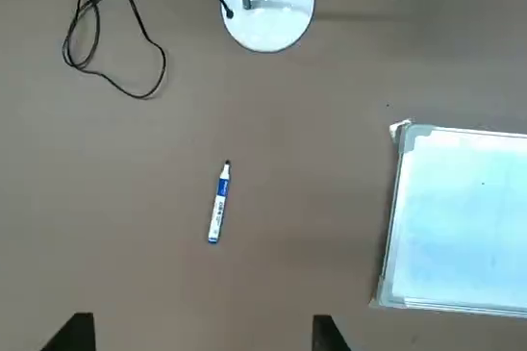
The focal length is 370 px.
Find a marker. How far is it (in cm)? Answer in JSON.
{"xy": [225, 177], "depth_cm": 59.5}
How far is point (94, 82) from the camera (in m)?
0.593
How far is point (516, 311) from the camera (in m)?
0.603
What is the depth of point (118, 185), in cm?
61.3
